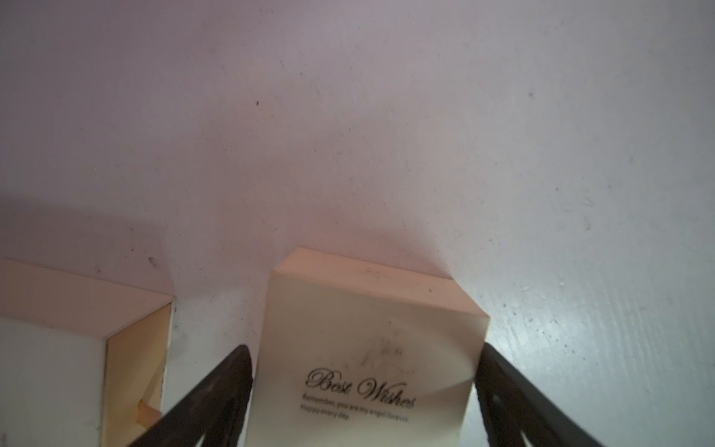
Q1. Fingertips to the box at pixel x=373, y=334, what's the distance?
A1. Measured from the fingertips, the box at pixel x=373, y=334 is 1.6 centimeters away.

